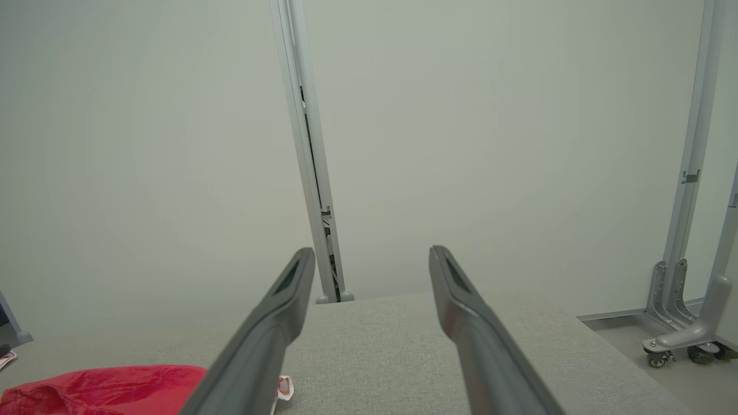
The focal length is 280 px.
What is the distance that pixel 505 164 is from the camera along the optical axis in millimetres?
733

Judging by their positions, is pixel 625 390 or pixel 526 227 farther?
pixel 526 227

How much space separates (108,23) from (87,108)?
20.8 centimetres

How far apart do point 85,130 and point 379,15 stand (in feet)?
2.54

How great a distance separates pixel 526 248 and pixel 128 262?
1104 mm

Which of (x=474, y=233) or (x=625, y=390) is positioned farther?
(x=474, y=233)

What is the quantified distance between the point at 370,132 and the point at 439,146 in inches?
6.97

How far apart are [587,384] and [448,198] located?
19.93 inches

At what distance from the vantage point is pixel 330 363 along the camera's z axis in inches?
14.23

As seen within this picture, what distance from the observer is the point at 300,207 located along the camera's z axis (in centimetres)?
75.2

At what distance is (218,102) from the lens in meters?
0.68

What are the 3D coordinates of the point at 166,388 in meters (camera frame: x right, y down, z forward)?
(-0.218, 0.198, 0.298)

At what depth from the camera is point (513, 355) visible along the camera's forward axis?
0.06 meters

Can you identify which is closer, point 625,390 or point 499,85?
point 625,390

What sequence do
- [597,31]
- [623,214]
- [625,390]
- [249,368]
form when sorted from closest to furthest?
1. [249,368]
2. [625,390]
3. [597,31]
4. [623,214]

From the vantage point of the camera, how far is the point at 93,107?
672 mm

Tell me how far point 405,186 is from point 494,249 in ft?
1.02

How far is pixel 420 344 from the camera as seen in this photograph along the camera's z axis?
0.39 meters

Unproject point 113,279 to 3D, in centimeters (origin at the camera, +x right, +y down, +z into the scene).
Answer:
(-71.8, 20.9, 78.1)

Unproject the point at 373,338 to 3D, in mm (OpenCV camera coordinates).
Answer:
(7, 190, 408)

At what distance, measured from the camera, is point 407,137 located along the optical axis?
2.356 ft

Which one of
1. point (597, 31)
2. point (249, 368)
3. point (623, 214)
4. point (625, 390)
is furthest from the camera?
point (623, 214)

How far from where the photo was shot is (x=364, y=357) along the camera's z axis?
369 millimetres
